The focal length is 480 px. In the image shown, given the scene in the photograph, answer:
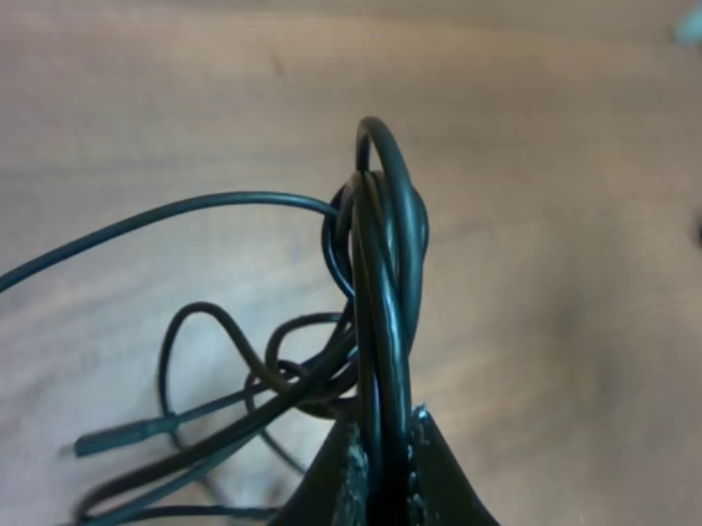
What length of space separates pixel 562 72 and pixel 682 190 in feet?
0.713

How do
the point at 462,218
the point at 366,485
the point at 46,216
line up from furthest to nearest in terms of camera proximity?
the point at 462,218 → the point at 46,216 → the point at 366,485

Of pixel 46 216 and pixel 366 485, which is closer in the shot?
pixel 366 485

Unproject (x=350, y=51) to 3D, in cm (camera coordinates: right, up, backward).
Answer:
(0.0, 21.1, -47.5)

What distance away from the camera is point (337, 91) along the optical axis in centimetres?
44.9

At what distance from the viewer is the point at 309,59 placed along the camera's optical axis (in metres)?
0.454

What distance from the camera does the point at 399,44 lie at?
504mm

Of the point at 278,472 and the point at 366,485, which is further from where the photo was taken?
the point at 278,472

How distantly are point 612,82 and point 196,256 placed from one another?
0.587 metres

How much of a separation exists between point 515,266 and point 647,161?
0.959 ft

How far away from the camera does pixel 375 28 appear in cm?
50.1

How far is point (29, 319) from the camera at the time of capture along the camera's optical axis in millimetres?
300

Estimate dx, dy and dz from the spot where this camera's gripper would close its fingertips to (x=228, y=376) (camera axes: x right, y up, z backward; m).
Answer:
(-0.087, -0.041, -0.225)

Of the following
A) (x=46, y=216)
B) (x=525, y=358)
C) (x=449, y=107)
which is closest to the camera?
(x=46, y=216)

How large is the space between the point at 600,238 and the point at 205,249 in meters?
0.394

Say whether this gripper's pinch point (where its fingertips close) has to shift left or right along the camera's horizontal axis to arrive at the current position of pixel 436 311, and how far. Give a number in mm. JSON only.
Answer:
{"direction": "right", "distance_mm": 63}

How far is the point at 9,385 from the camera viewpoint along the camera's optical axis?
284 millimetres

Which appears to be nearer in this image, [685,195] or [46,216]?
[46,216]

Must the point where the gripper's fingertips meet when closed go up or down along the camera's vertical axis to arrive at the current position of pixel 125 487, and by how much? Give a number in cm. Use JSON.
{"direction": "down", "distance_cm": 9.4}

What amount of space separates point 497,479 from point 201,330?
24.2 centimetres

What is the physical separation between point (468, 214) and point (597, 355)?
0.587 ft

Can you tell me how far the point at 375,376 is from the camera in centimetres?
8.6

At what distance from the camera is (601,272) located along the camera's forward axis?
46.7 centimetres

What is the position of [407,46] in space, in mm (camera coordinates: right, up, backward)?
(61, 234, -507)

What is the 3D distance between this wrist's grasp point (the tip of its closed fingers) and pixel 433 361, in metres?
0.284

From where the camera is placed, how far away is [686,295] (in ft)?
1.629

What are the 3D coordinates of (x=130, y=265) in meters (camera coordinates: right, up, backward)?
(-0.145, -0.001, -0.330)
